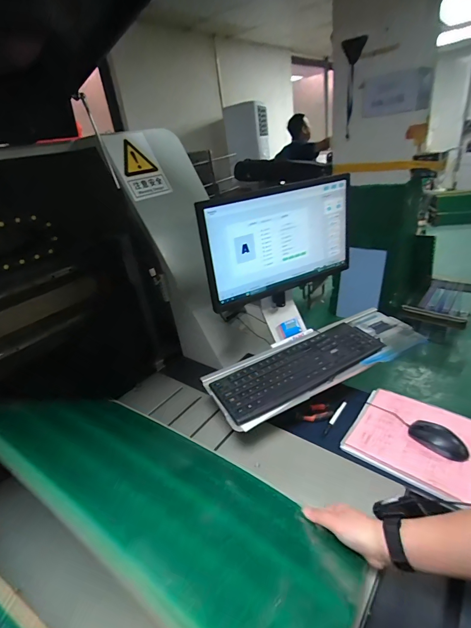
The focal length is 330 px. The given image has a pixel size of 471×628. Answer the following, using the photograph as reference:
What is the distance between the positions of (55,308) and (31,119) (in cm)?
55.3

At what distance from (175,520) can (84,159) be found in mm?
1035

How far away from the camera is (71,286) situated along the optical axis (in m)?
1.13

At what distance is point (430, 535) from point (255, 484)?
10.61 inches

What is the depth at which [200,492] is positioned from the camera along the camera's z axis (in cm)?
50.6

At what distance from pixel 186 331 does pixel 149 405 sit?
0.848ft

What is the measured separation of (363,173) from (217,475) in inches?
91.72

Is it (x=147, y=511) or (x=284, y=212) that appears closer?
(x=147, y=511)

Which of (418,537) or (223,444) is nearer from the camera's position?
(418,537)

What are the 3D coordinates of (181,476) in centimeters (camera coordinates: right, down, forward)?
(-8.6, 26.1, 52.8)

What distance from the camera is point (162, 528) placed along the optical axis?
1.324 feet

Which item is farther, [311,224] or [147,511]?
[311,224]

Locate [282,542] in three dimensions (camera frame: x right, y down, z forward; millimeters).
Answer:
(65, 317, 455)

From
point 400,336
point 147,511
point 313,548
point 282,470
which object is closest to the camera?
point 147,511

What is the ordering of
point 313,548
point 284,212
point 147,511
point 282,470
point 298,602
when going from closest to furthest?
1. point 298,602
2. point 147,511
3. point 313,548
4. point 282,470
5. point 284,212

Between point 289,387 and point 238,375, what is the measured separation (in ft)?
0.41

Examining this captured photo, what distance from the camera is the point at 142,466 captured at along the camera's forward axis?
0.53 meters

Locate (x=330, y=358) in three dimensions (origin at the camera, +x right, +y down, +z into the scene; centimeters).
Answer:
(24.3, 11.3, 83.9)

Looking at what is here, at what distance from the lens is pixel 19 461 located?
1.395ft

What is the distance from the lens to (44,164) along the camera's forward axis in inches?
39.37

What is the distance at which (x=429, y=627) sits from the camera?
473 millimetres

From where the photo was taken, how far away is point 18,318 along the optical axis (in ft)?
3.37

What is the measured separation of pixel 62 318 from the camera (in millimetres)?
1120
